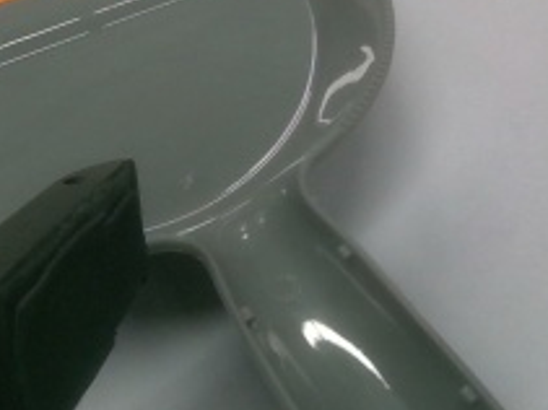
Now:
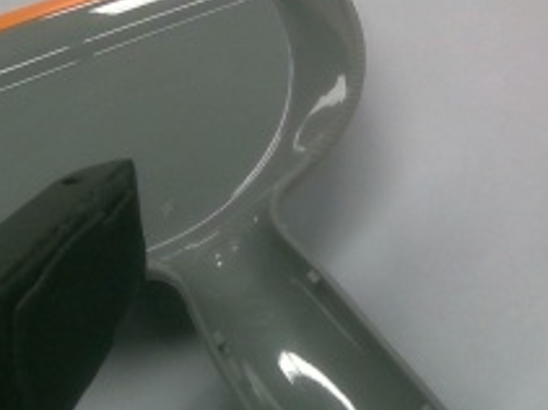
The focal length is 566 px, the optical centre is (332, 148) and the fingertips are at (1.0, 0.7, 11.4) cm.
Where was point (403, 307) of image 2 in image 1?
[437, 283]
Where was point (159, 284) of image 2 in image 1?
[182, 257]
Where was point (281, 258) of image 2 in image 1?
[311, 231]
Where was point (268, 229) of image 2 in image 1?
[297, 201]
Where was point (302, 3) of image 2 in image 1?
out of view
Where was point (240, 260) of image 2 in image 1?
[267, 233]
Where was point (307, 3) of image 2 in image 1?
out of view
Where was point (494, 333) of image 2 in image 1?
[529, 313]
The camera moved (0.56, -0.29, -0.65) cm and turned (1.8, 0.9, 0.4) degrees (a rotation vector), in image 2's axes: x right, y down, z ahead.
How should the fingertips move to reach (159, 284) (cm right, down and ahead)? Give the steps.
Match in image 1: (182, 257)
Lens distortion: small, but the shift is too small to rely on once the turn is undone
Depth by eye ≈ 15.0 cm
Right of the camera = (x - centre x) × depth / focal length = (159 - 332) × 15.0 / 566 = -4.6 cm
Down from the camera = (y - centre y) × depth / focal length = (284 - 148) × 15.0 / 566 = 3.6 cm
Offset = (right, down, depth) - fingertips = (-4.6, 3.6, 15.0) - (1.0, 0.7, 11.4) = (-5.6, 2.9, 3.6) cm
Between the fingers? no
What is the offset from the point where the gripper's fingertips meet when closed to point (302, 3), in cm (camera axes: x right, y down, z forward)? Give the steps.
Match in image 1: out of view, so can't triangulate
Depth by eye ≈ 22.4 cm
Right of the camera = (x - centre x) × depth / focal length = (302 - 332) × 22.4 / 566 = -1.2 cm
Down from the camera = (y - centre y) × depth / focal length = (3 - 148) × 22.4 / 566 = -5.7 cm
Offset = (right, down, depth) - fingertips = (-1.2, -5.7, 22.4) - (1.0, 0.7, 11.4) = (-2.2, -6.4, 11.0) cm
Between the fingers? no
